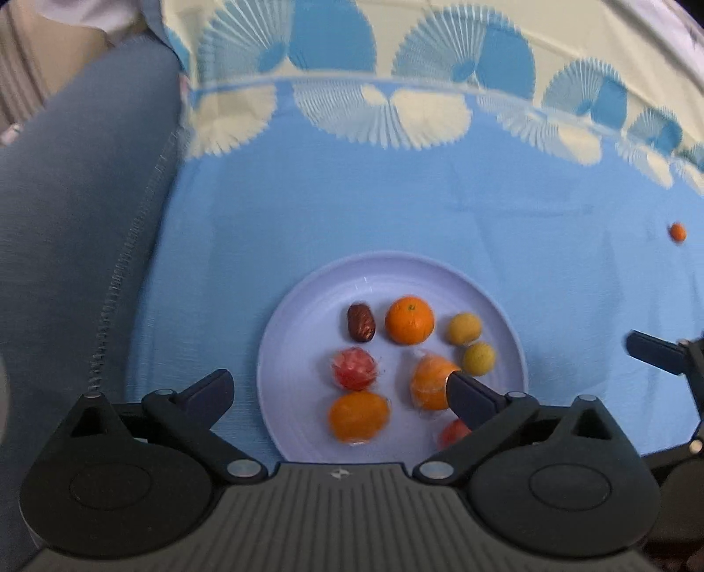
Prompt: Now find how far the small orange near <409, 316> is from the plate near <297, 390>. (Unit: cm) A rough figure will do.
Response: approx 10 cm

Prompt: Check whether the width of the small orange near <409, 316> is under 6 cm. Return a boolean.
Response: true

Prompt: How far is the small orange near <409, 316> from me, looking through this camera (cm)? A rough figure will do.
Response: It's about 24 cm away.

